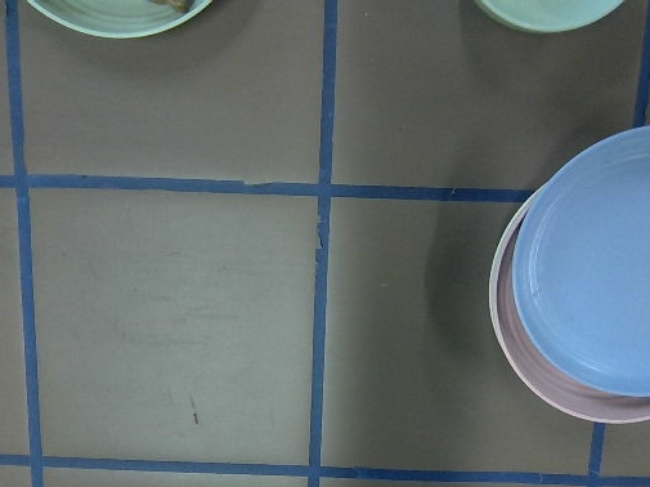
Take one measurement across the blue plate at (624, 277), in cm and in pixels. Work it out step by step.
Physical span ≈ 19.9 cm
Edges: (624, 132), (624, 394)
Span in pixels = 394 - 132 = 262 px
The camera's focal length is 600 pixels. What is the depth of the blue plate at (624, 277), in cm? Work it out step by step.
Distance = focal length * physical span / span in pixels = 600 * 19.9 / 262 = 45.6 cm
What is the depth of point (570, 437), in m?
0.516
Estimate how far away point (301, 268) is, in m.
0.490
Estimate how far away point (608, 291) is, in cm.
47.2
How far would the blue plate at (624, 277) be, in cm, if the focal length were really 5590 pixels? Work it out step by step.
Distance = focal length * physical span / span in pixels = 5590 * 19.9 / 262 = 424.6 cm
